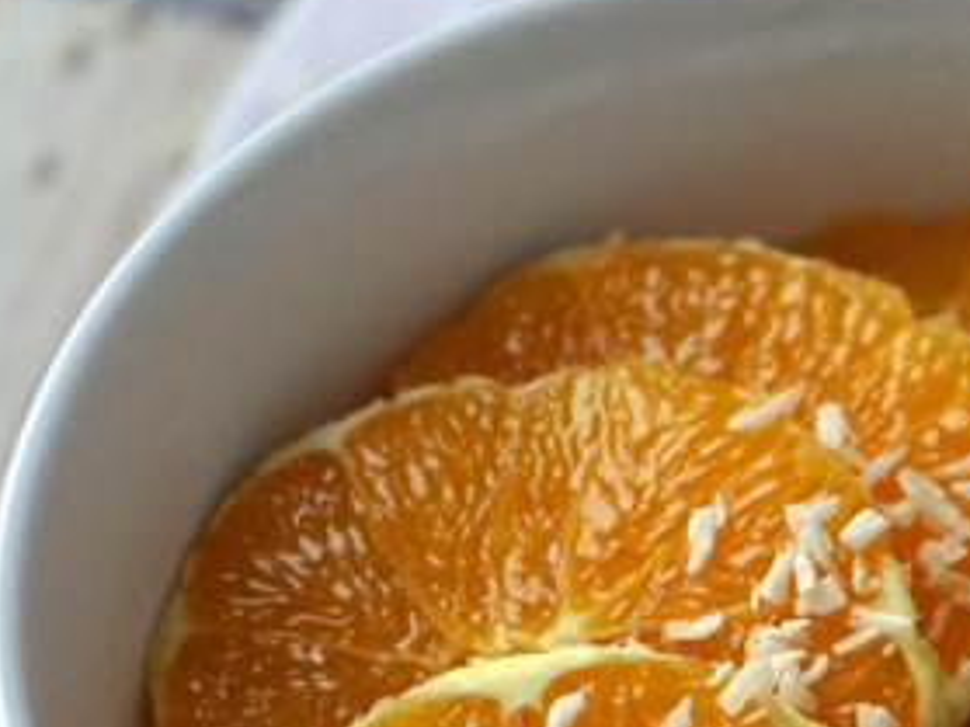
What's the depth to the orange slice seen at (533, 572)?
Around 34.8 cm
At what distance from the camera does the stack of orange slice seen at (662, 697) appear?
Around 33.0 cm
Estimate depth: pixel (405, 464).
Around 35.6 cm
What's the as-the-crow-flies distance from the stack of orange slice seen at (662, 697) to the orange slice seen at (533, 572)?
Around 2.2 cm
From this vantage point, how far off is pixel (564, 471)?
Around 35.2 cm
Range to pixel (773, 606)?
Around 33.9 cm
